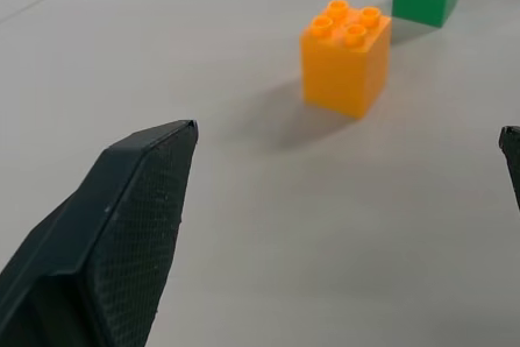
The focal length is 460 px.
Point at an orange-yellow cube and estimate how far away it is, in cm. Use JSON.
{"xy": [344, 44], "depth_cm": 18.8}
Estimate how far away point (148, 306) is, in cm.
7.3
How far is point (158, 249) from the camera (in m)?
0.078
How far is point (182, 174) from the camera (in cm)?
9.3
